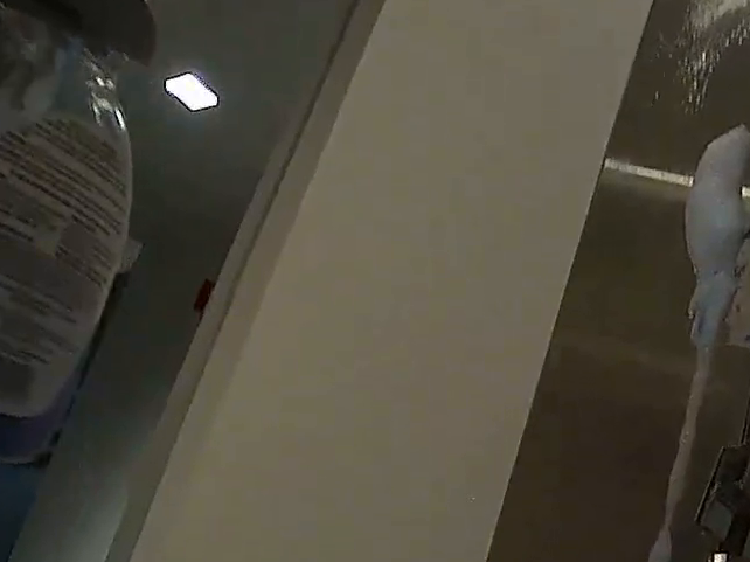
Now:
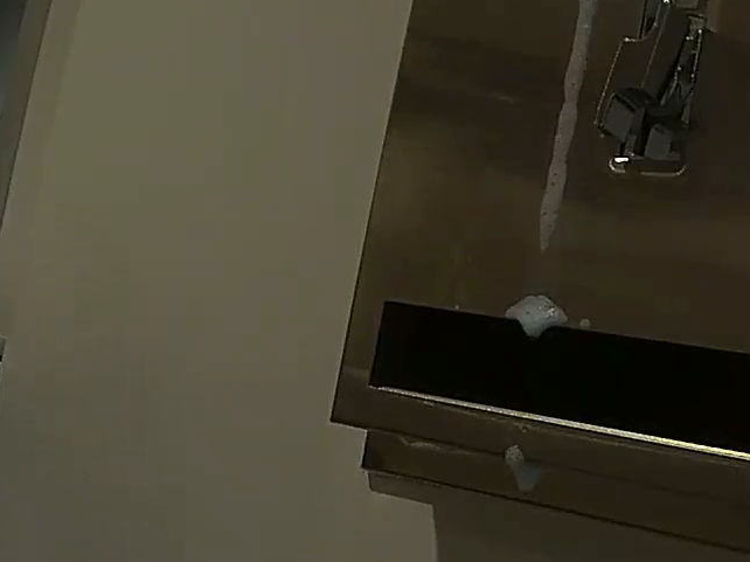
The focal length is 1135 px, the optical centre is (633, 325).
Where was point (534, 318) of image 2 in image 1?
out of view
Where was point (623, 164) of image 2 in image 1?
out of view
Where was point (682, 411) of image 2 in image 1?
out of view
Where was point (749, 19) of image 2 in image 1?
out of view
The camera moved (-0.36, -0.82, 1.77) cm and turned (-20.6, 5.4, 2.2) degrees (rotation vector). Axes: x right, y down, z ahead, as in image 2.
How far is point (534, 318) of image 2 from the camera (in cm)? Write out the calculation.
Match in image 1: out of view, so can't triangulate
Estimated depth ≈ 43.0 cm
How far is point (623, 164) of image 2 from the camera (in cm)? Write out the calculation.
Match in image 1: out of view, so can't triangulate
Estimated depth ≈ 42.4 cm
